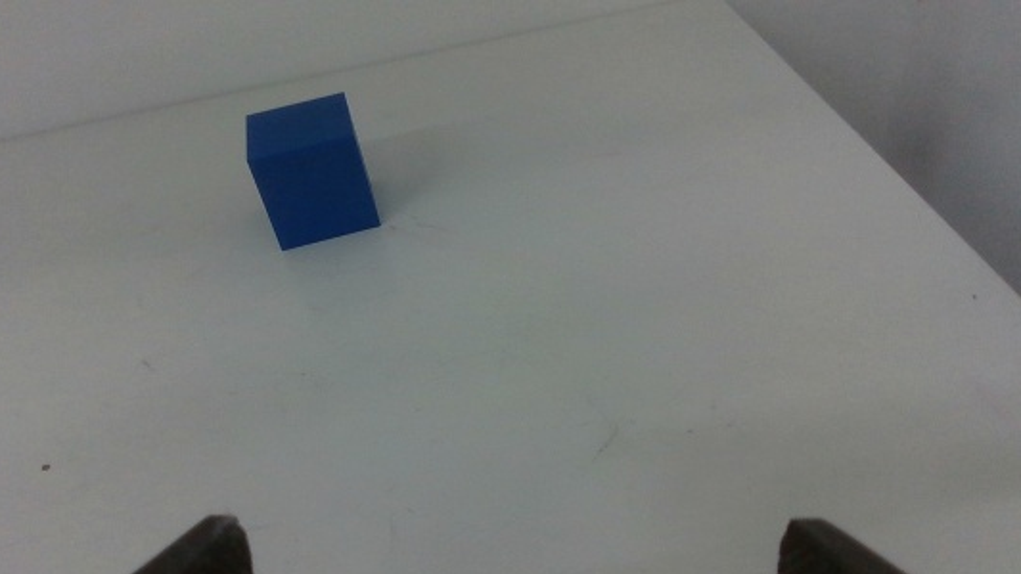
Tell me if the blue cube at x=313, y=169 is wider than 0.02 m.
yes

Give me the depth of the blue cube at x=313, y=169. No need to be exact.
0.41 m

